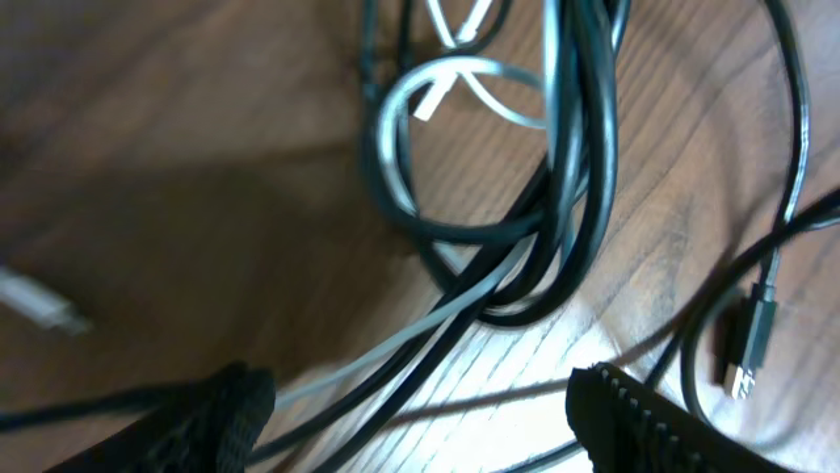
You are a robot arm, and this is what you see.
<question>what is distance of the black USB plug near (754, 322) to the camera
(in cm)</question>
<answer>16.4cm</answer>
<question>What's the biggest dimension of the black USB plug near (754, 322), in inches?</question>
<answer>1.9in</answer>
